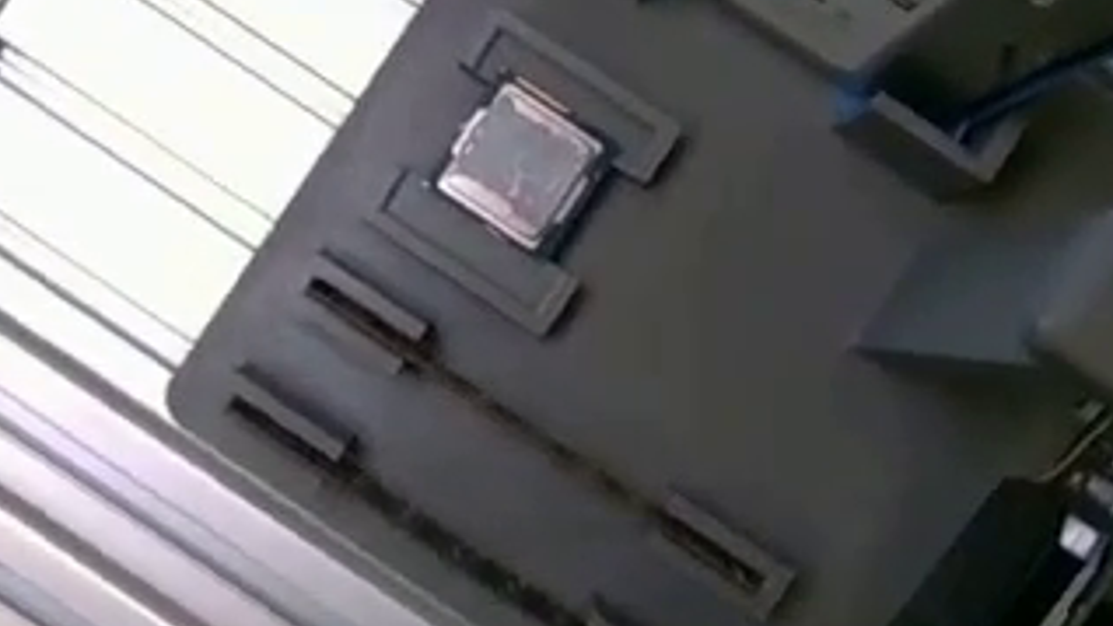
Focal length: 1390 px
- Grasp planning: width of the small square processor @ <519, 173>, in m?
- 0.034 meters
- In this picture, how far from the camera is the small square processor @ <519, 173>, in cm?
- 35.0 centimeters
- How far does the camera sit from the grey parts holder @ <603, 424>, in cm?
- 36.2 centimeters
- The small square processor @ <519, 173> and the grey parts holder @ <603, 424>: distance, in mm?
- 69 millimeters
